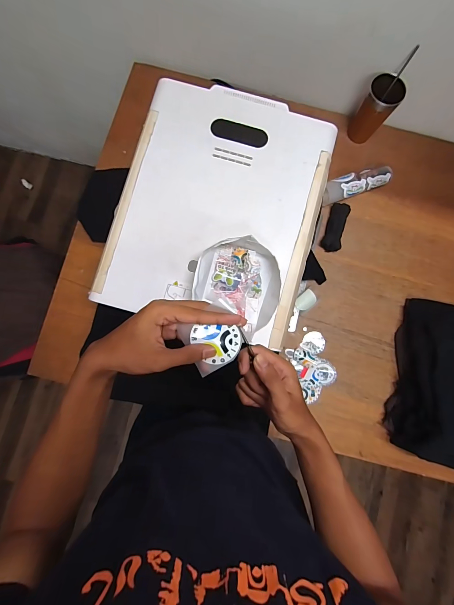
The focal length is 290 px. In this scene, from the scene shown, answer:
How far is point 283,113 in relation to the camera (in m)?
0.617

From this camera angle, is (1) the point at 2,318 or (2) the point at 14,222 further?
(2) the point at 14,222

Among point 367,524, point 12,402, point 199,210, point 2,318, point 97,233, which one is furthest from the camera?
point 12,402

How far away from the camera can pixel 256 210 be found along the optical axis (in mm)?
589

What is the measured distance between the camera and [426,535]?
144.2cm

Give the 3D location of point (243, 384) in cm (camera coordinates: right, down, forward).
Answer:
(2.3, 10.9, 38.3)

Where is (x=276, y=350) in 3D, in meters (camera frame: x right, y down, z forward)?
(0.100, 0.096, 0.574)

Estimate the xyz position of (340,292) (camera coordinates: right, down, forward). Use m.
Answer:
(0.299, -0.026, 0.756)

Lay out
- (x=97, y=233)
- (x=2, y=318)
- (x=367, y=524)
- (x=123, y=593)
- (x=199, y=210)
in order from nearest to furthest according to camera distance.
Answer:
(x=123, y=593) → (x=367, y=524) → (x=199, y=210) → (x=97, y=233) → (x=2, y=318)

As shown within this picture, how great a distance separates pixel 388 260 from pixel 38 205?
1.736 m

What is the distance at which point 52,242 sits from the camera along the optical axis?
158.5 centimetres

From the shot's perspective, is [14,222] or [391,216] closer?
[391,216]

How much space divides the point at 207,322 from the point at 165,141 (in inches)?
18.54

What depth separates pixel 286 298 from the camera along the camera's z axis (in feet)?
1.906

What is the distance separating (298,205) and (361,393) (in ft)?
1.600

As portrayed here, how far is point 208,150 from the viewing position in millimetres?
605

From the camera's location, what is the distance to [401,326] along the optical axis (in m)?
0.743

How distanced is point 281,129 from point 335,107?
0.337 meters

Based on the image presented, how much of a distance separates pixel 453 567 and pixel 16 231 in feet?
9.181

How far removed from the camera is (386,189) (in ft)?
2.592

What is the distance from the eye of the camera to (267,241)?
1.902ft

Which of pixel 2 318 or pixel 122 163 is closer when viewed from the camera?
pixel 122 163

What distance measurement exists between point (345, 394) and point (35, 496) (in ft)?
2.150
